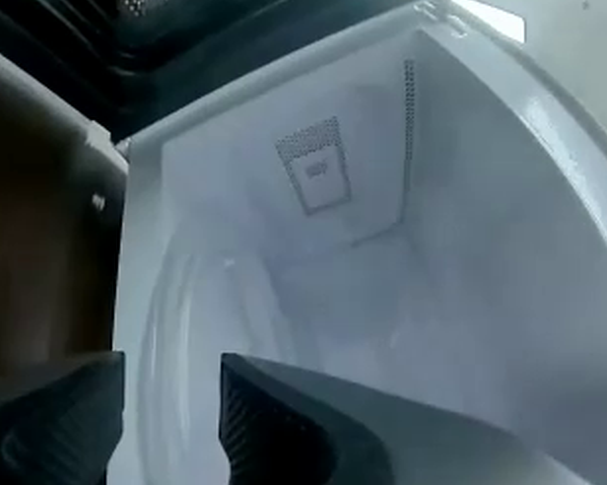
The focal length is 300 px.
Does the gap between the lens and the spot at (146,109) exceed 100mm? yes
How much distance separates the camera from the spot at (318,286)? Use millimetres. about 393mm
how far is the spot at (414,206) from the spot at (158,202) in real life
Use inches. about 10.3in
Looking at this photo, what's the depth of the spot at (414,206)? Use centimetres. about 32.9cm
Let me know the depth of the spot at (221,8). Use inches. about 5.1in
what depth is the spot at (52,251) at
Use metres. about 0.119m
